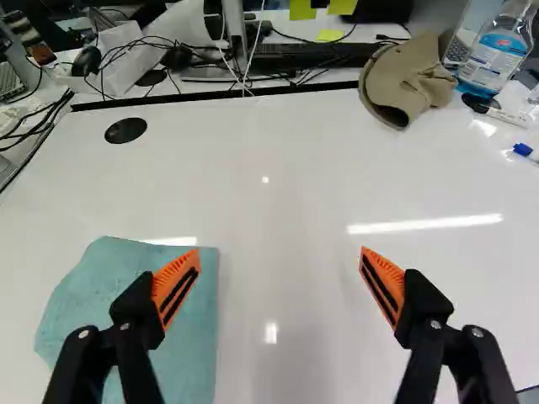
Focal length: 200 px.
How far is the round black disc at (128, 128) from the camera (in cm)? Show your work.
True size ≈ 8.7 cm
Endpoints: (107, 140), (144, 121)
Size in pixels = sqrt((144 - 107)^2 + (140 - 121)^2) = 42 px
Depth = focal length * true size / size in pixels = 200 * 8.7 / 42 = 41.4 cm
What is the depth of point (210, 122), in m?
0.449
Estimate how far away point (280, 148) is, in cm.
39.8
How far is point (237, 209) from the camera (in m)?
0.325
